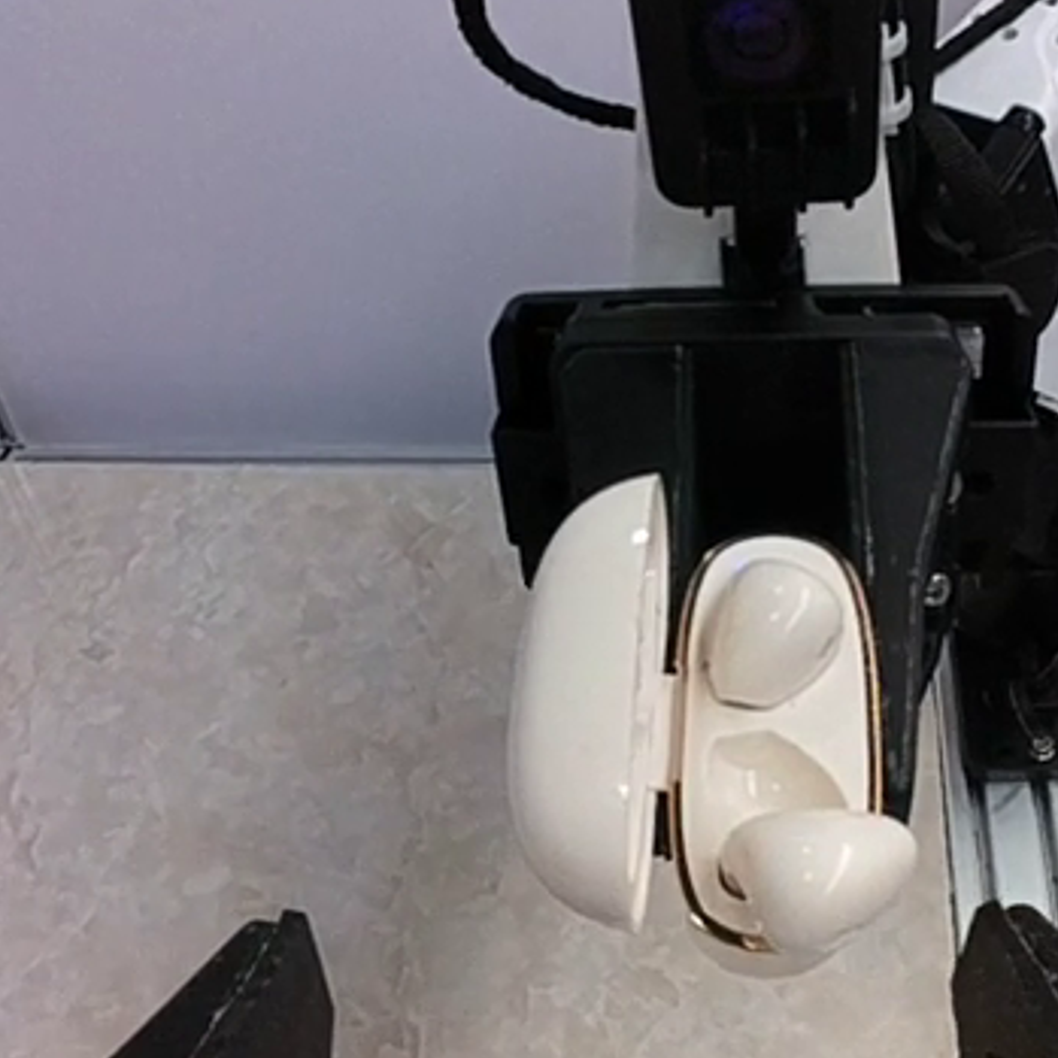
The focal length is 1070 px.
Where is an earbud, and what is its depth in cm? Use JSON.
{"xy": [774, 635], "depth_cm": 11.9}
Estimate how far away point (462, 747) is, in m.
0.501
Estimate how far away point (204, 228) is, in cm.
68.6
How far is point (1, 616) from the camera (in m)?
0.599
